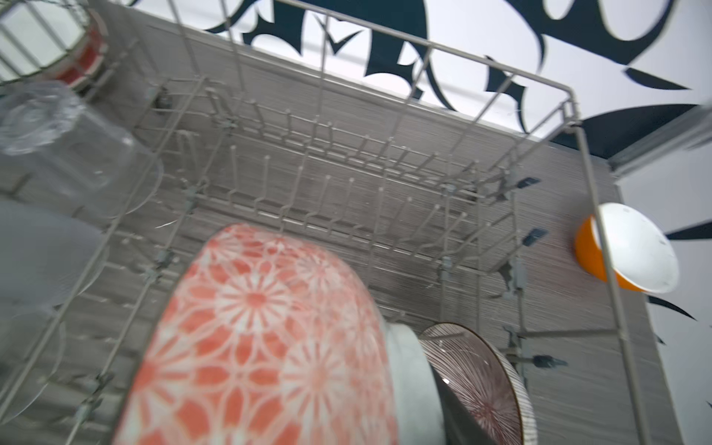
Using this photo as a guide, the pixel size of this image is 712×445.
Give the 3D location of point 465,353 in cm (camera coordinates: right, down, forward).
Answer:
(10.5, 10.2, 21.2)

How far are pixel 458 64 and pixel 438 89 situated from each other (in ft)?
0.151

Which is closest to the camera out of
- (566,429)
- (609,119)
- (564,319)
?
(566,429)

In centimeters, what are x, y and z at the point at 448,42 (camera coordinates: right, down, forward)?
(16.9, -27.1, 39.9)

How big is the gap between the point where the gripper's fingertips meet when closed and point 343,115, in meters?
0.392

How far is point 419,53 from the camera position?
1.372 ft

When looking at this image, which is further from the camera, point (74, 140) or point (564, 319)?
point (564, 319)

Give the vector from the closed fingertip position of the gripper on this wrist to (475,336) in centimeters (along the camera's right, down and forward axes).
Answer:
(10.8, 3.4, 10.8)

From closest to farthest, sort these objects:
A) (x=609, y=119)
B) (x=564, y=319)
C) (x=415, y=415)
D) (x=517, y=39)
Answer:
(x=415, y=415) → (x=564, y=319) → (x=517, y=39) → (x=609, y=119)

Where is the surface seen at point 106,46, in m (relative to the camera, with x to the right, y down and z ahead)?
(-0.329, -0.232, 0.348)

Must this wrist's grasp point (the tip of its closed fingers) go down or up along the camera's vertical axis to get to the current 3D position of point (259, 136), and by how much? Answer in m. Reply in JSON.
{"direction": "up", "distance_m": 0.175}

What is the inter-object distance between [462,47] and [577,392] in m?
0.474

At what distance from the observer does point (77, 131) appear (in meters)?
0.196

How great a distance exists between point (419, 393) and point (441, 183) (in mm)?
364

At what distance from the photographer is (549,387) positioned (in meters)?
0.298

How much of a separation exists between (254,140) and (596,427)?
549 millimetres

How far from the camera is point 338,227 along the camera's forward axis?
1.091 ft

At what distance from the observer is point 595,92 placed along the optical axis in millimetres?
413

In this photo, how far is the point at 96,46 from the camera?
1.084 ft

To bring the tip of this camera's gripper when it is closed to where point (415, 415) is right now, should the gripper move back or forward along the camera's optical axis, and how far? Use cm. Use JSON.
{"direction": "back", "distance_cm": 3.5}

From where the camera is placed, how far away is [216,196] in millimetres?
326

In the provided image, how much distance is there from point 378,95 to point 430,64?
0.097 meters

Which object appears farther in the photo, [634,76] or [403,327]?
[634,76]

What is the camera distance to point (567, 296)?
1.151 ft

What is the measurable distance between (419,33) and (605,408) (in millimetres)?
535

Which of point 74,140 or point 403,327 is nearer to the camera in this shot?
point 403,327

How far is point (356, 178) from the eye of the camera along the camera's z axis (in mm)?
368
